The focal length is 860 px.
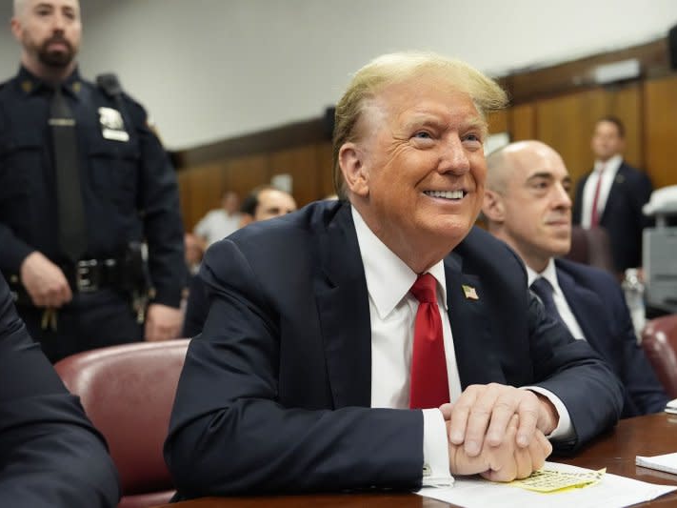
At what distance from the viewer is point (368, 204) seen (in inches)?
65.6

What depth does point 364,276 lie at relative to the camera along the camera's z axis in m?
1.59

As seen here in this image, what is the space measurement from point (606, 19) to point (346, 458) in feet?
22.8

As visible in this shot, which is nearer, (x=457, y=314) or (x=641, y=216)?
(x=457, y=314)

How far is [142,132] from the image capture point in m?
3.25

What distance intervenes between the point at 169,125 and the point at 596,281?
10.9 metres

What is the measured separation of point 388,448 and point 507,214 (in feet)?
6.56

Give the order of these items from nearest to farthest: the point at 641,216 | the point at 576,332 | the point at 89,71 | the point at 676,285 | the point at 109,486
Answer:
the point at 109,486 → the point at 576,332 → the point at 676,285 → the point at 641,216 → the point at 89,71

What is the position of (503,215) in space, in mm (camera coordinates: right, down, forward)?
(600, -139, 3137)

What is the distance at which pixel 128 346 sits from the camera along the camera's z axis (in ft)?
6.24

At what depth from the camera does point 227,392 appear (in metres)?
1.37

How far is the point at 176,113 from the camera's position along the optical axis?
12671 millimetres

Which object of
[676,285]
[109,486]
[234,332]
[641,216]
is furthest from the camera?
[641,216]

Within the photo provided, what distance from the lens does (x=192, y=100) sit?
12.3m

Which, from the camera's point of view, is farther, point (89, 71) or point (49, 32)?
point (89, 71)

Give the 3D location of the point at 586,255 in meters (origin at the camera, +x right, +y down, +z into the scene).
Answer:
(1.19, 0.01, 4.15)

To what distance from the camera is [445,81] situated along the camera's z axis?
1583 millimetres

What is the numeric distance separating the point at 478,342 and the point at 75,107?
6.55 feet

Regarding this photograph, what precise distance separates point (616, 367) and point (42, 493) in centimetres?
192

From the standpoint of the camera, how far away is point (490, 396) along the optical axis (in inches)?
52.2

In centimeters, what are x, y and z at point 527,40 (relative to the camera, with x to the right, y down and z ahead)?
(176, -198, 798)

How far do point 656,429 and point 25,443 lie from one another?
1.08m

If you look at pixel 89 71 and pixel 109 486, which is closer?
pixel 109 486
